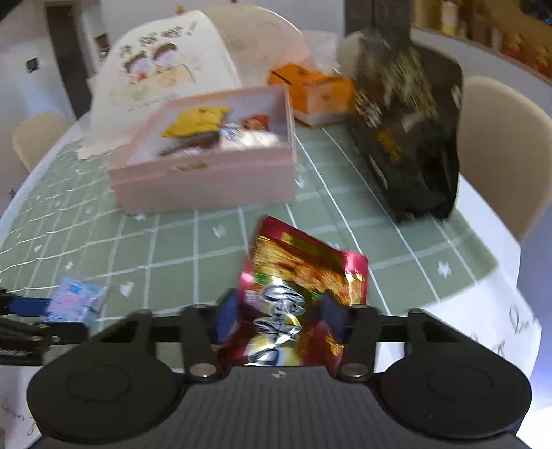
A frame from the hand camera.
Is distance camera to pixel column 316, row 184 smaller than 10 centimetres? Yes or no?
No.
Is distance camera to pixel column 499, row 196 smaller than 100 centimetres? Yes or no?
Yes.
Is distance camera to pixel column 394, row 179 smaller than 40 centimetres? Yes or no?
Yes.
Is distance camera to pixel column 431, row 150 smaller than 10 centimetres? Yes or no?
No.
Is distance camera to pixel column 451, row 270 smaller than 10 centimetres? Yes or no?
No.
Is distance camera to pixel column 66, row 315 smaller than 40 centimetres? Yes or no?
Yes.
